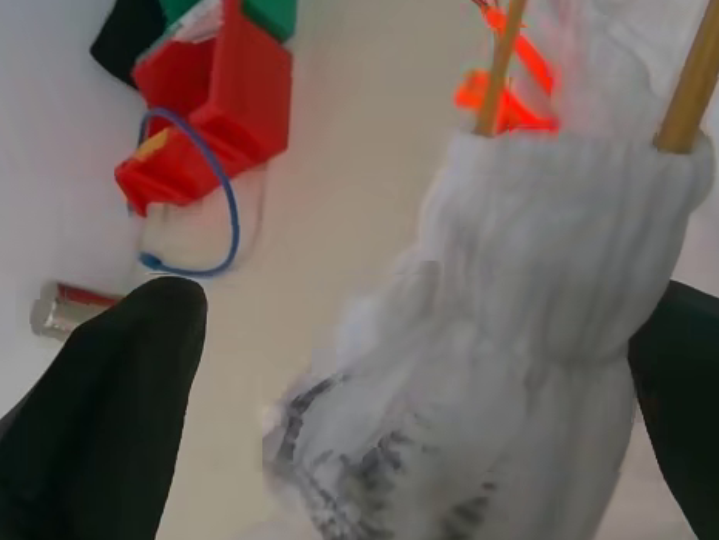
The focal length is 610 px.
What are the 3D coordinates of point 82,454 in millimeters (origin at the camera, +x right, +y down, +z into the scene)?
(-28, 19, 63)

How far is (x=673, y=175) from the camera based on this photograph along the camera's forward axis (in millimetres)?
69

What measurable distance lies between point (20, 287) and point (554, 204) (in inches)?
21.35

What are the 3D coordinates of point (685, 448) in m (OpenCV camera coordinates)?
(0.042, 0.023, 0.079)

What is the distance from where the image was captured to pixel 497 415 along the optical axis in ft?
0.250

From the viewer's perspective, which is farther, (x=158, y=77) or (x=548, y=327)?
(x=158, y=77)

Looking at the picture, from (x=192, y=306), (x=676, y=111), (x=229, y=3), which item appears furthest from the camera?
(x=229, y=3)

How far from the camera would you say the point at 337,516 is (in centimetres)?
8.2

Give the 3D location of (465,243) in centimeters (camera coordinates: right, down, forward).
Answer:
(1.5, -0.4, 8.4)

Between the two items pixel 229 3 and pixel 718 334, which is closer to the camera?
pixel 718 334

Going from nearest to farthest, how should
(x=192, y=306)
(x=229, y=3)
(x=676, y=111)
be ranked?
(x=676, y=111) < (x=192, y=306) < (x=229, y=3)

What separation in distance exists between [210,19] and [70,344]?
47.5 cm

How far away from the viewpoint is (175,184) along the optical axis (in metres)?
0.524

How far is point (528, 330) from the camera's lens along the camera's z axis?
77mm

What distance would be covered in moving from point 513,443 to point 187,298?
0.054m

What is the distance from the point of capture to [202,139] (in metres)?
0.452

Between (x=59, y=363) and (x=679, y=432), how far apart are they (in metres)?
0.078

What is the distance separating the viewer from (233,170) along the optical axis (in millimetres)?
504

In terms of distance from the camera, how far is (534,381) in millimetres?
77

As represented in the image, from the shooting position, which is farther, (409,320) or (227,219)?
(227,219)

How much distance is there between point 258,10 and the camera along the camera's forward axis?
1.657 ft

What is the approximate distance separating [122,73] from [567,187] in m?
0.639
